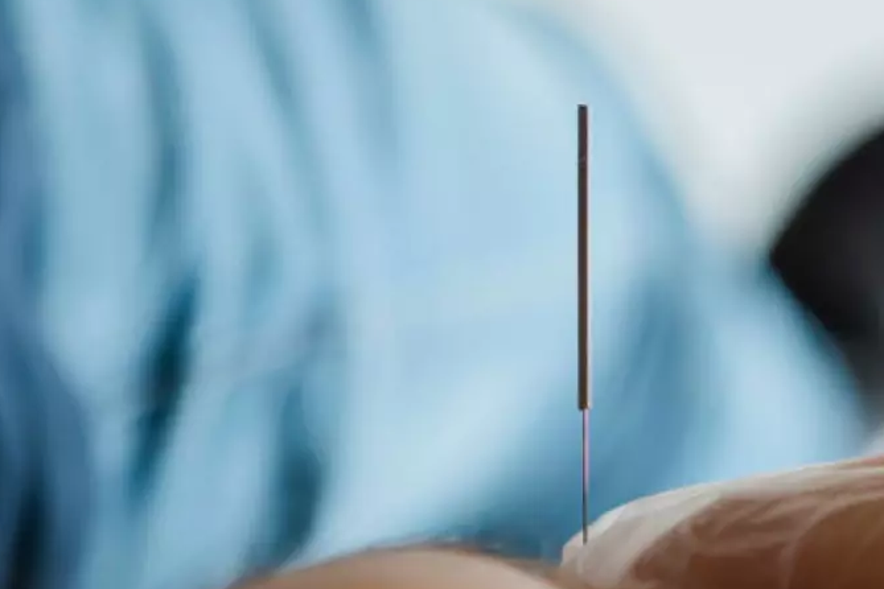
**depth of the acupuncture needle
Reply in plain English.**
About 0.235 m.

**Find the depth of pixel (179, 476). Reply in plain English.**
Somewhere near 0.249 m.

**How far into the scene is pixel (385, 241), counting from the camera? Reply in plain English.**
About 0.274 m from the camera.

**How far from the camera would you say pixel (263, 433) is? Reply in plain English.**
About 0.259 m.

**What depth does the camera see pixel (284, 106) at? Reply in plain English.**
Its depth is about 0.265 m.

